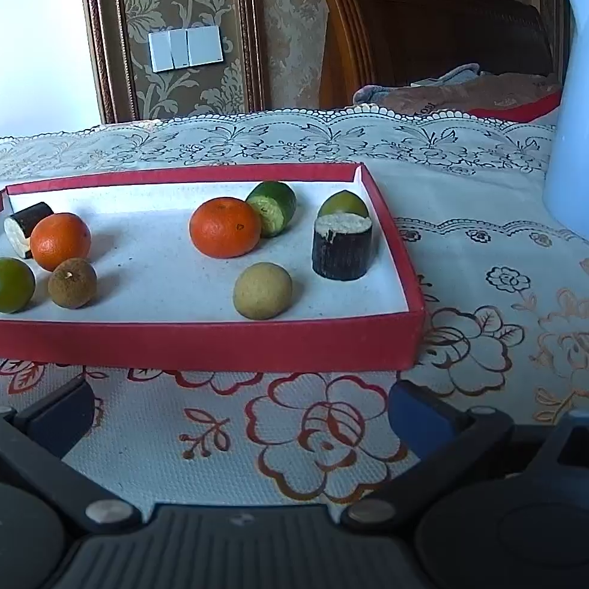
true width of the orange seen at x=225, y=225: 0.044 m
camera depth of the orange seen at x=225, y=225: 0.268 m
